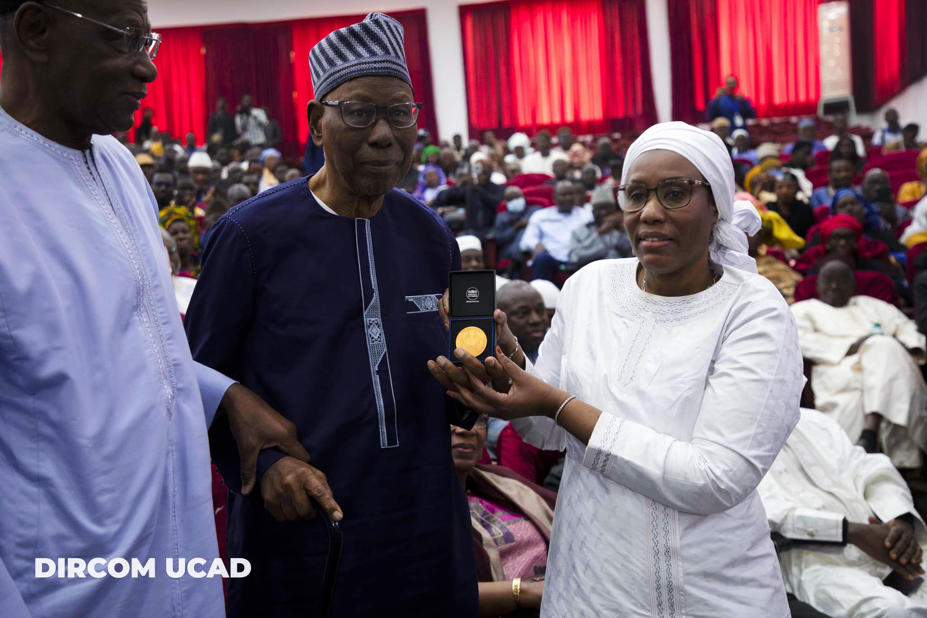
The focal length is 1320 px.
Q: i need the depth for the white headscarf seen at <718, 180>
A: 2.29 m
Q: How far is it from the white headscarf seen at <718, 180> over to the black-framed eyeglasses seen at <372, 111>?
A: 0.61 m
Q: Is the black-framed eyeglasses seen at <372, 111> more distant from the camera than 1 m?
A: yes
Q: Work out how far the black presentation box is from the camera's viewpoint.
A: 2.21 m
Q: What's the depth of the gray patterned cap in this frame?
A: 2.26 m
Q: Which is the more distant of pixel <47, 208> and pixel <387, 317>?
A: pixel <387, 317>
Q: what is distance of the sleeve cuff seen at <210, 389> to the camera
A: 2.17 m
